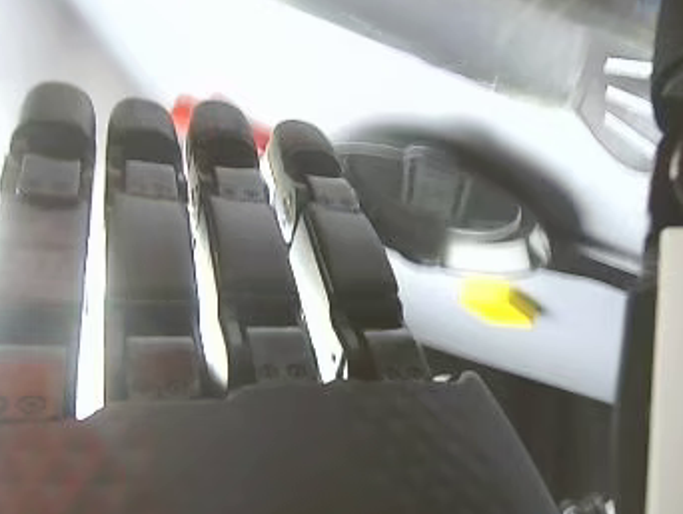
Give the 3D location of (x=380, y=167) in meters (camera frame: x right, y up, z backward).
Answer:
(0.022, 0.048, -0.350)

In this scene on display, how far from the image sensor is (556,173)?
0.315m

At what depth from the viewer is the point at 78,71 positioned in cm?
41.6

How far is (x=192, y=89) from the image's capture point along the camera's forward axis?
0.416 metres

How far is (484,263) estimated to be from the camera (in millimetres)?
385

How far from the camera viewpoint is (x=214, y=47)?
0.362 metres

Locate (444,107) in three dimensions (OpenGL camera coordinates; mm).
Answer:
(50, 72, -309)

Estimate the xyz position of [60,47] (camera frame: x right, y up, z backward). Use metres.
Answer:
(-0.169, 0.127, -0.401)

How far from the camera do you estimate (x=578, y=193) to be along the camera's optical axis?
0.322 m

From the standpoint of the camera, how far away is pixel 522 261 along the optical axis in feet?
1.197

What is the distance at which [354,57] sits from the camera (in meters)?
0.310

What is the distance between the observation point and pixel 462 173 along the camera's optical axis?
323mm

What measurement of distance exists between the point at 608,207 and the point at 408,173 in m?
0.105
